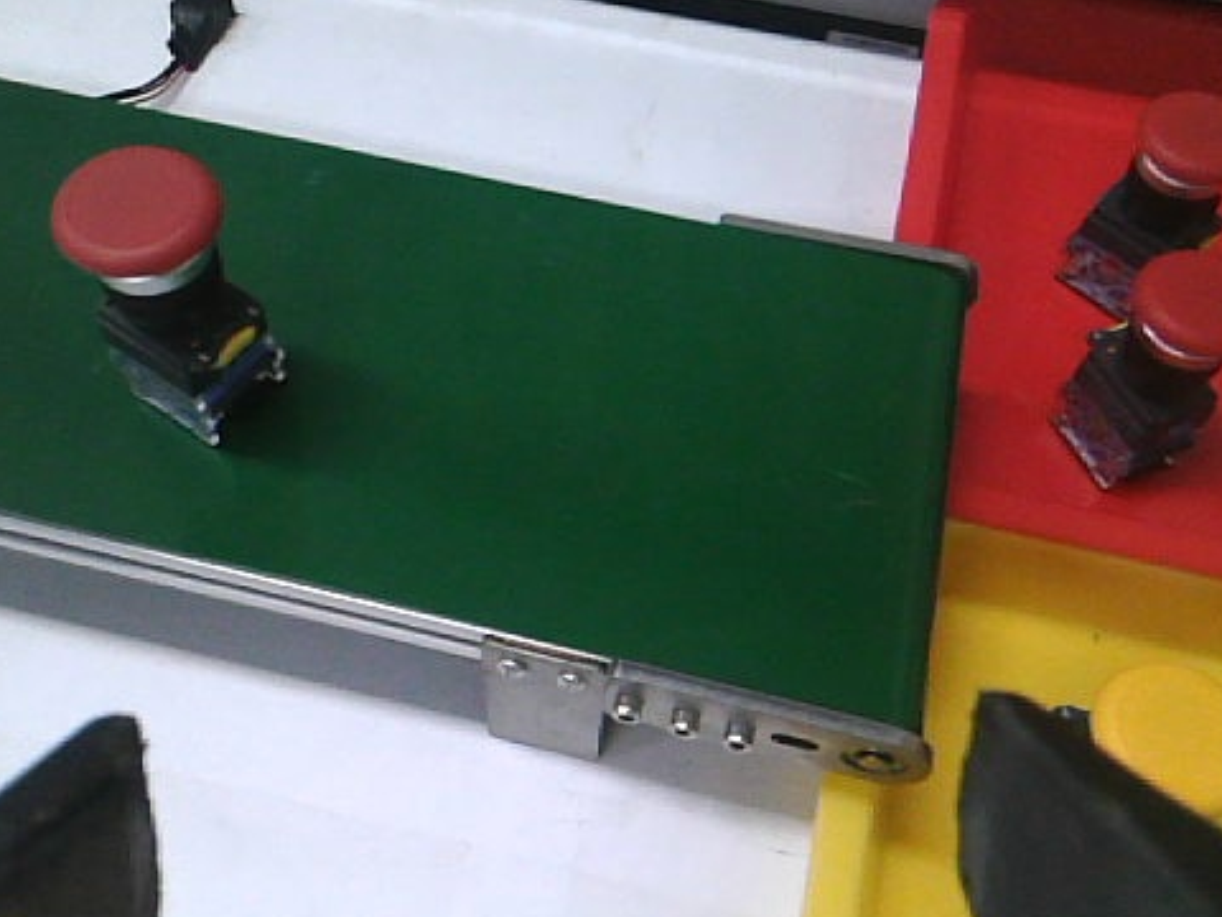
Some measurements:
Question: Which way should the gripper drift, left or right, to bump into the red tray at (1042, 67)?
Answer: right

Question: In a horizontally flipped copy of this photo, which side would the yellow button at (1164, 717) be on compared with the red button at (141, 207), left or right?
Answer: left

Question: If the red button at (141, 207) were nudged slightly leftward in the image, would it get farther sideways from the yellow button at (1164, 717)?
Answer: yes

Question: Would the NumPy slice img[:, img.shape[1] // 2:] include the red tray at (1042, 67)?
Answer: yes

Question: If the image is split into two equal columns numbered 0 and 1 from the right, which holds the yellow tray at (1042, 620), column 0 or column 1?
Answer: column 0

